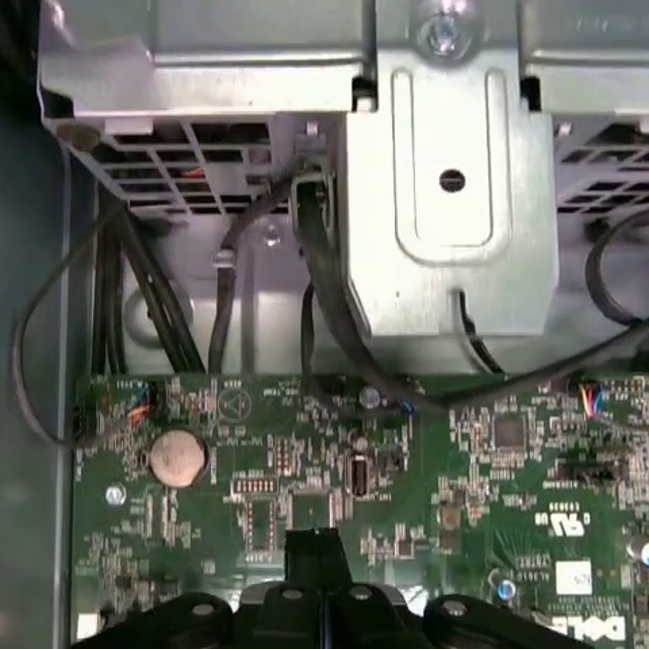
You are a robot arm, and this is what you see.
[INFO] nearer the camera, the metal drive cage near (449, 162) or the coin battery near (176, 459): The metal drive cage.
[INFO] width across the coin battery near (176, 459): 20mm.
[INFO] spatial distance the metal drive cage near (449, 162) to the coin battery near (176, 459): 134mm.
